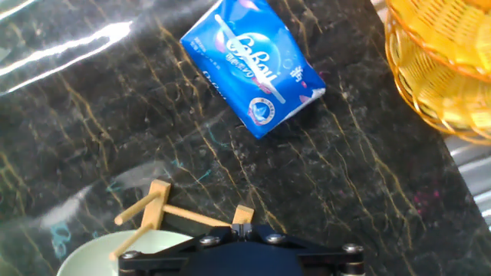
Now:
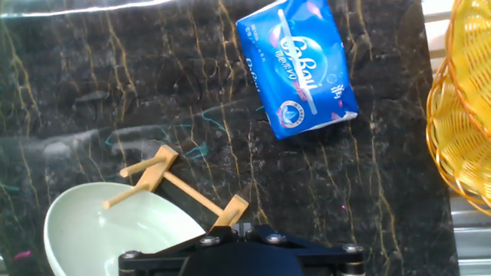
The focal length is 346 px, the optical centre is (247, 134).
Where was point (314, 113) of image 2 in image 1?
[283, 101]
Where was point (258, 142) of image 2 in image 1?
[242, 148]
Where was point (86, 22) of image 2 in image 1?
[43, 88]
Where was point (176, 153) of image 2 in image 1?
[168, 184]
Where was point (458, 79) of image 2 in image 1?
[406, 22]
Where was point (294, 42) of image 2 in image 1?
[240, 41]
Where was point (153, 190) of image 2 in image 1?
[158, 227]
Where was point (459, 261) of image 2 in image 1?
[475, 199]
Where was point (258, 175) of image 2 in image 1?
[253, 180]
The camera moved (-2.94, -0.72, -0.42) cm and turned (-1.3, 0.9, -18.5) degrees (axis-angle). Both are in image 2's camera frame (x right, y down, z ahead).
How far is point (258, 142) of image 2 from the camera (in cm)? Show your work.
Match in image 1: (242, 148)
Lens distortion: small
Without the rotation = (242, 148) rotated by (1.3, -0.9, 18.5) degrees = (234, 137)
Disparity in x = 234 - 258 = -24 px
Pixels from centre = 234 - 247 = -13 px
Depth = (focal length · move right - pixels from centre · move ahead) / disparity = (346 · (-2.94) - (-13) · (-0.42)) / (-24) = (-1017.24 - 5.46) / (-24) = -1022.7 / (-24) = 42.6 cm
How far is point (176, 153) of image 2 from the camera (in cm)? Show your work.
Match in image 1: (168, 184)
Lens distortion: small
Without the rotation = (168, 184) rotated by (1.3, -0.9, 18.5) degrees = (152, 148)
Disparity in x = 152 - 176 = -24 px
Pixels from centre = 152 - 247 = -95 px
Depth = (focal length · move right - pixels from centre · move ahead) / disparity = (346 · (-2.94) - (-95) · (-0.42)) / (-24) = (-1017.24 - 39.9) / (-24) = -1057.14 / (-24) = 44.0 cm
